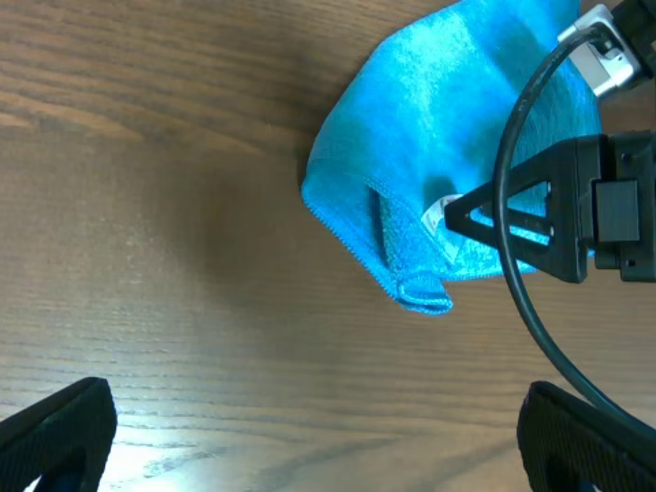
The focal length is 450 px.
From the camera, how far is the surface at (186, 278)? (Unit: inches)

10.3 inches

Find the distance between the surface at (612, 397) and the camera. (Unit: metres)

0.340 metres

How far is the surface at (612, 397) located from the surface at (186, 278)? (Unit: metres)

0.325 metres

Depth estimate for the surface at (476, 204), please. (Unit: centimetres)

24.5 centimetres

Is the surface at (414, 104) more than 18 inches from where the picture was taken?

no

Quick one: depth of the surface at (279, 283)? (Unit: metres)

0.278 metres

